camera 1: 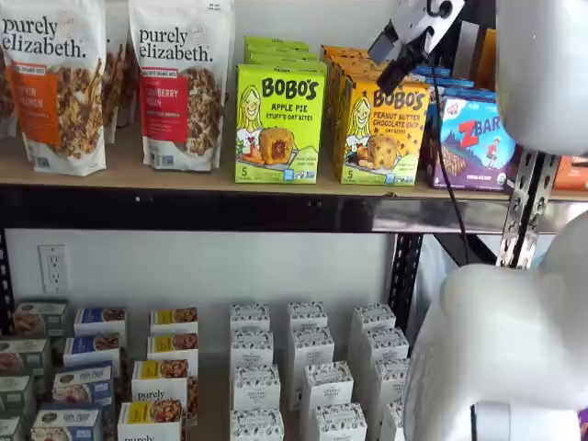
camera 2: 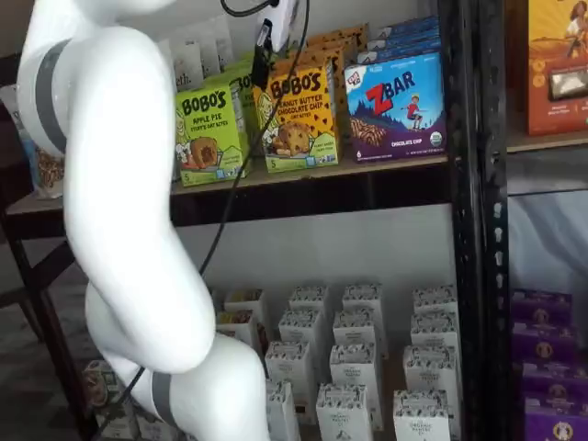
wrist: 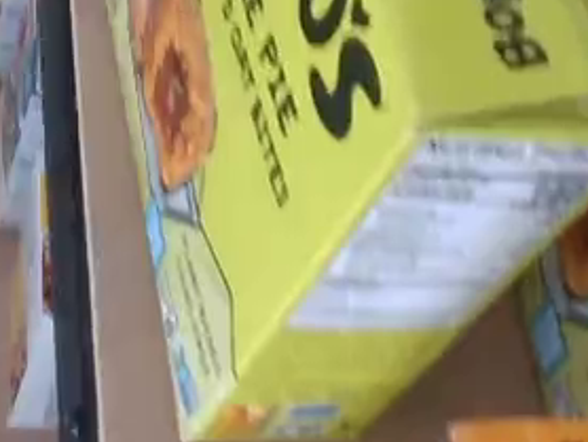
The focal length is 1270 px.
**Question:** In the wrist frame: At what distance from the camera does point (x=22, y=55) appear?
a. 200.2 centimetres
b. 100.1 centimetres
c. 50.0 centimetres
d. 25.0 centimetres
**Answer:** b. 100.1 centimetres

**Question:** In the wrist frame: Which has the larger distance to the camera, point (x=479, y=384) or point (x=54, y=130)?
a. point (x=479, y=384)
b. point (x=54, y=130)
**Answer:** b. point (x=54, y=130)

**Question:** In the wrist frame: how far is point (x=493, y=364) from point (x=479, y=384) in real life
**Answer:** 0.8 centimetres

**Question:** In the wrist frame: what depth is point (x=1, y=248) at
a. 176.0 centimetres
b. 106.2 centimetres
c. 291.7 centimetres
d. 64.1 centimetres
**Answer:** b. 106.2 centimetres

